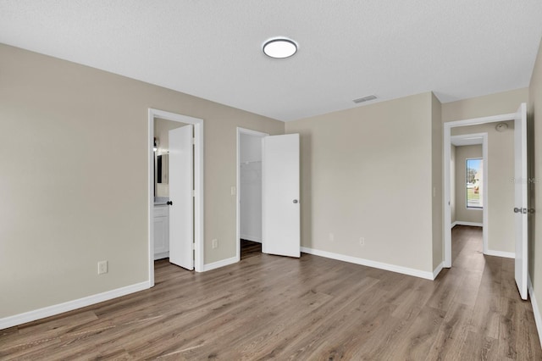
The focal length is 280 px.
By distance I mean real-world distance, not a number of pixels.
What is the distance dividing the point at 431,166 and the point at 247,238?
3838 mm

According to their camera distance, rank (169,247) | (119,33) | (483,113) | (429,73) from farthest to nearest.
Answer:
(169,247)
(483,113)
(429,73)
(119,33)

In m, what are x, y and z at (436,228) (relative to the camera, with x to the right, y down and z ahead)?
(2.25, 0.65, 3.74)

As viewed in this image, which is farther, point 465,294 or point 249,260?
point 249,260

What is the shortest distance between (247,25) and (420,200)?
9.89ft

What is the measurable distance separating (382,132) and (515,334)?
2649 millimetres

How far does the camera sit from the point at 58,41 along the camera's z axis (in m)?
2.32

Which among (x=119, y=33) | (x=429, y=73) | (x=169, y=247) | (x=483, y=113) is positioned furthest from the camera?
(x=169, y=247)

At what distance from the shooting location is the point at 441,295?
3.04 metres

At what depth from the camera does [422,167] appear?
3625mm

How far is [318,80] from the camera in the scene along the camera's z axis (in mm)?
3184

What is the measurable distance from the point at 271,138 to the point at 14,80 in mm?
3305

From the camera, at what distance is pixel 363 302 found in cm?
287

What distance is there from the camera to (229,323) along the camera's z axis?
8.08ft

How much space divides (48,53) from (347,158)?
385cm

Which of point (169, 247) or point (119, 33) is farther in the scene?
point (169, 247)

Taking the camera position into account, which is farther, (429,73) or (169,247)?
(169,247)

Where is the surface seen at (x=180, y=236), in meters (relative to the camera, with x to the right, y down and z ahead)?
(-1.33, 0.83, 4.06)

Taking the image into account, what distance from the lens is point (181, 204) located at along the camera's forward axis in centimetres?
406

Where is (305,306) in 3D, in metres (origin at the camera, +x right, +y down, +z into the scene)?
(0.35, 1.27, 2.79)

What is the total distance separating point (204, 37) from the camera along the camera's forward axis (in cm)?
225

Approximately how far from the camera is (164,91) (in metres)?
3.41

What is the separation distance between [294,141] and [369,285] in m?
2.47
